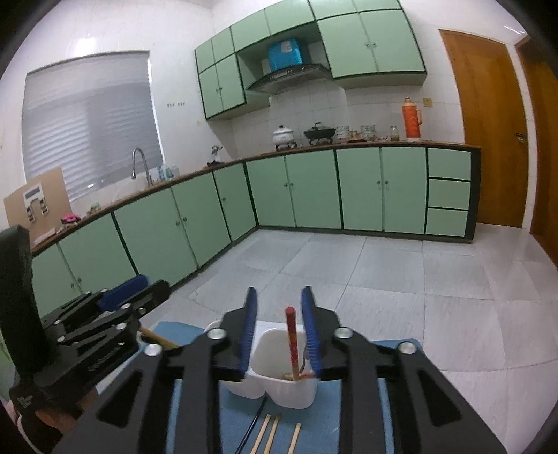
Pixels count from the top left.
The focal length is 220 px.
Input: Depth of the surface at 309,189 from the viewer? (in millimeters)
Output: roughly 1814 mm
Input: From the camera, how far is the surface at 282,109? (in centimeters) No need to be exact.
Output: roughly 210 cm
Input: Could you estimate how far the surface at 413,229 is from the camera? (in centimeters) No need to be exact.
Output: roughly 147 cm
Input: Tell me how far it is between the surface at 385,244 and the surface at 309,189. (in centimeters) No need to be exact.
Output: roughly 79 cm
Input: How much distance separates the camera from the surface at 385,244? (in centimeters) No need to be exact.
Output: roughly 153 cm
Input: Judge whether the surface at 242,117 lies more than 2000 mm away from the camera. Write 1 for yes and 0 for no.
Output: 1
